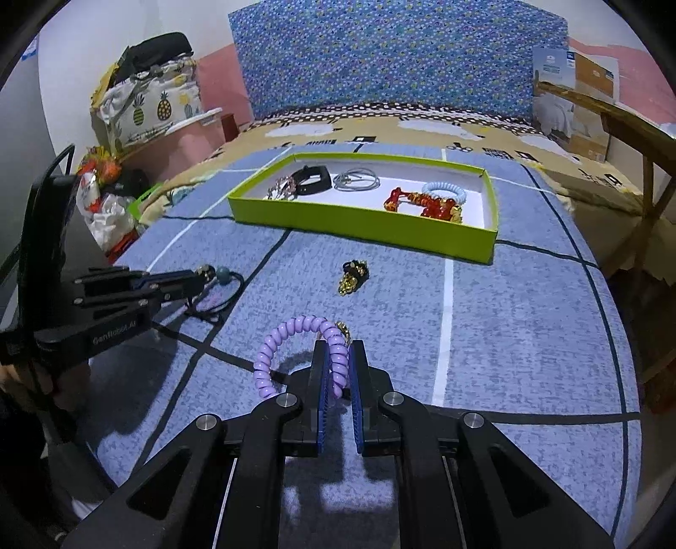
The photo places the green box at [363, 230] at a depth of 0.224 meters.
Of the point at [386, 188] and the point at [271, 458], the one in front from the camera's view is the point at [271, 458].
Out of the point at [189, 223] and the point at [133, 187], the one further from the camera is the point at [133, 187].
